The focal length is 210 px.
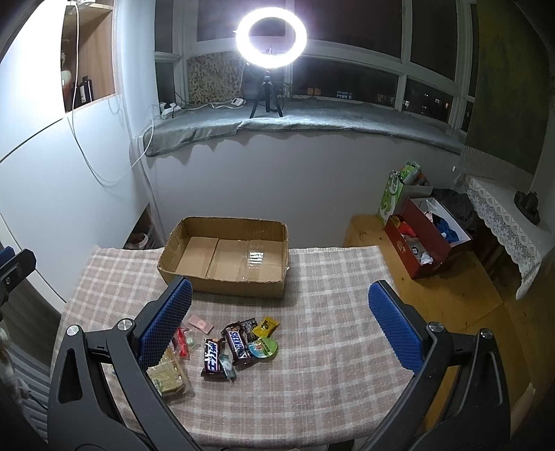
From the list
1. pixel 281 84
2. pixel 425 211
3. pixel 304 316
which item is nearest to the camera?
pixel 304 316

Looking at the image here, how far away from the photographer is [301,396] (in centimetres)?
25.1

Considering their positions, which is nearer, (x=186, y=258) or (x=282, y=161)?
(x=186, y=258)

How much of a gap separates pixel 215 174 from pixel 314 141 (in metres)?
0.407

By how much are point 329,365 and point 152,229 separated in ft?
3.217

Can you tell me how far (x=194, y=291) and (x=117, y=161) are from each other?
588mm

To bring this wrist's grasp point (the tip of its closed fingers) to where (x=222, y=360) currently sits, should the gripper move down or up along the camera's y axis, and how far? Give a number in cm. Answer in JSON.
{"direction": "down", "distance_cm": 19.7}

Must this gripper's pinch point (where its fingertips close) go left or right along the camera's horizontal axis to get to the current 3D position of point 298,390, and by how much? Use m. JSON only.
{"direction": "right", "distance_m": 0.031}

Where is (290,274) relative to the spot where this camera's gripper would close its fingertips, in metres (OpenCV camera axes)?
(0.025, 0.083, 0.322)

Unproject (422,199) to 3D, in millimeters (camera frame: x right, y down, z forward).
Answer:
(645, -87, 797)

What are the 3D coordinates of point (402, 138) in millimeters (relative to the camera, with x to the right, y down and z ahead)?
(529, -345, 754)

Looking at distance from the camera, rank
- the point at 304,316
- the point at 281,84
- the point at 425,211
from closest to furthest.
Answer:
the point at 304,316 → the point at 425,211 → the point at 281,84

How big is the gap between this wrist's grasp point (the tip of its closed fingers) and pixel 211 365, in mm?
269

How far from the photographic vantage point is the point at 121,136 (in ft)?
1.989

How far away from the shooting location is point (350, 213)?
0.997 m

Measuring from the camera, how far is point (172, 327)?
8.3 cm

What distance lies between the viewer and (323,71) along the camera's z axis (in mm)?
1203

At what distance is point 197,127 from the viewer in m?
0.693

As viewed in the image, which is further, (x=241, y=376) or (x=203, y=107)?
(x=203, y=107)

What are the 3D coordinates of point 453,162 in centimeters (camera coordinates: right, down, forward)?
(93.2, -29.9, 82.2)

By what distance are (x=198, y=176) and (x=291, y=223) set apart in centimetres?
47.6

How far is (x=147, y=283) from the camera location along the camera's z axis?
40.7cm

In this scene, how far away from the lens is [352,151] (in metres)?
0.795

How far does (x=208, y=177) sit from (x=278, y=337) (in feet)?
2.243

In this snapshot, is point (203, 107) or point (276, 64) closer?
point (276, 64)

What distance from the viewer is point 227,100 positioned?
1135 millimetres

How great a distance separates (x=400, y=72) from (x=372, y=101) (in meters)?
0.370
